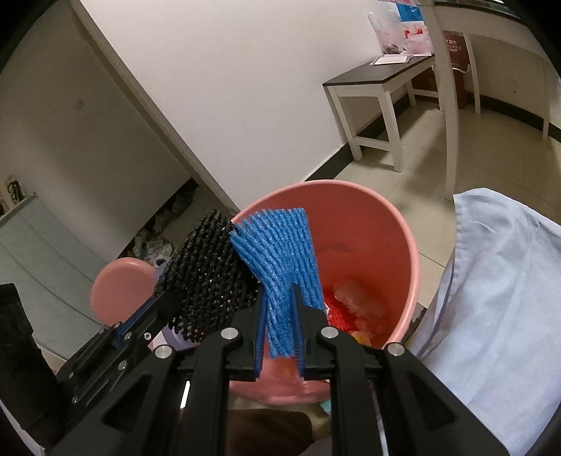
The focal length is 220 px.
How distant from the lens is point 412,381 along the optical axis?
0.049m

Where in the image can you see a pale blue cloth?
[498, 298]

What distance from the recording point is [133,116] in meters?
1.228

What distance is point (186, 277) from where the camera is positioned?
0.462ft

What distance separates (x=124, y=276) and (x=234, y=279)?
0.491 m

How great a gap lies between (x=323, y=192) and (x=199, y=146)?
1.866 feet

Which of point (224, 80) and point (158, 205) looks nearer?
point (224, 80)

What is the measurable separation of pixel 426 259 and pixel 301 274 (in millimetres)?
666

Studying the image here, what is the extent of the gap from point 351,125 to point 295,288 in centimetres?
104.0

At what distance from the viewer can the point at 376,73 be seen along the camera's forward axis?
63.8 cm

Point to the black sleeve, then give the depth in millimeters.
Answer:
[207,270], 145 millimeters

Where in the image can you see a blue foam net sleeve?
(281, 253)

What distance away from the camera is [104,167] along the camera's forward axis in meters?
1.265

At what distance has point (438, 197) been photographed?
687 millimetres

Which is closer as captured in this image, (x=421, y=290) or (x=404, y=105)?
(x=421, y=290)

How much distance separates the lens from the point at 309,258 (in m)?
0.130

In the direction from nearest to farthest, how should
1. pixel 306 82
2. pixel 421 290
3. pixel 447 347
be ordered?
1. pixel 447 347
2. pixel 421 290
3. pixel 306 82

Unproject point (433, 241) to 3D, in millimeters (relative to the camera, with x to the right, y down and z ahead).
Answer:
(534, 9, 610)

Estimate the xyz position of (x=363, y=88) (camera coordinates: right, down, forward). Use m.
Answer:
(0.325, -0.576, 0.639)

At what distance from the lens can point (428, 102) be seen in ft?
3.547
